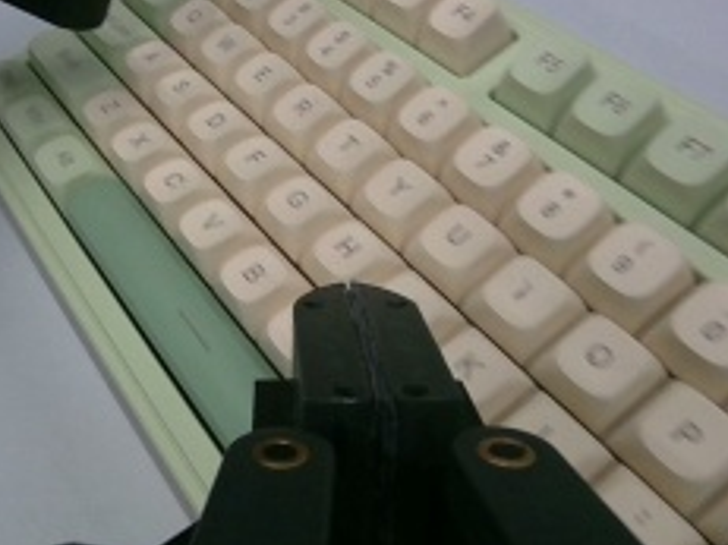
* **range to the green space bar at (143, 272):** 15.7 centimetres
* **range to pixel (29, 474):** 16.0 centimetres
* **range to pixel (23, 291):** 19.2 centimetres
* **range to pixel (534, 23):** 18.2 centimetres
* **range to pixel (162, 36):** 21.2 centimetres
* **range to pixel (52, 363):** 17.7 centimetres
